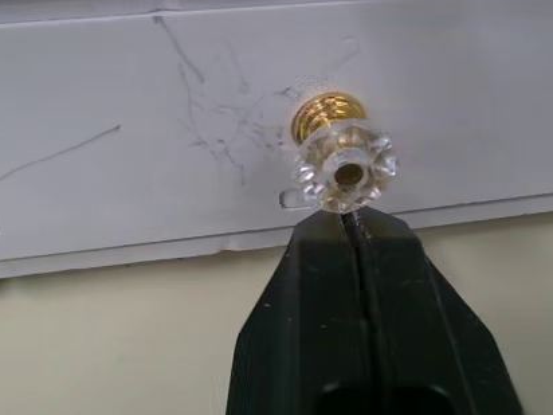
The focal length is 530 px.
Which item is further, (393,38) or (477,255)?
(477,255)

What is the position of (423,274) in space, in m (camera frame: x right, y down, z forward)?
(0.020, 0.009, 0.070)

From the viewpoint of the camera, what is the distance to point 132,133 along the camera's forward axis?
98 millimetres

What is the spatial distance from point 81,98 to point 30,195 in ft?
0.085

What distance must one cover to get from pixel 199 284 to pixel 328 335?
71 mm

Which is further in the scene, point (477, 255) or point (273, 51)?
point (477, 255)

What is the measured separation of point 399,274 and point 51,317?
0.091 metres

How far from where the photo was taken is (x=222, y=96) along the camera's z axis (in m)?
0.095

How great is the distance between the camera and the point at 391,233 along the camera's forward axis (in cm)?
8.2

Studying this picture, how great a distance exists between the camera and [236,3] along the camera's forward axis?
8.4cm

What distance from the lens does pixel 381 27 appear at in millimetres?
89

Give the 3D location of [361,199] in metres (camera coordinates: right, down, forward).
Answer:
(0.016, -0.002, 0.096)

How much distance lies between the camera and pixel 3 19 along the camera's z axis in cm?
8.1

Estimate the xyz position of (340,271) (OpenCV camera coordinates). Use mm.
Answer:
(9, 9, 72)

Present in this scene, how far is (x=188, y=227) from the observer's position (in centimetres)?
11.5

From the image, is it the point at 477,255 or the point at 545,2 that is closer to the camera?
the point at 545,2

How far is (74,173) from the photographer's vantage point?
10.3cm

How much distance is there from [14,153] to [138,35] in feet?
0.111

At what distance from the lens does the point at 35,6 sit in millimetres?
81

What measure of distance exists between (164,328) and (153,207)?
28mm

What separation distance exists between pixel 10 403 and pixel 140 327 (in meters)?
0.029
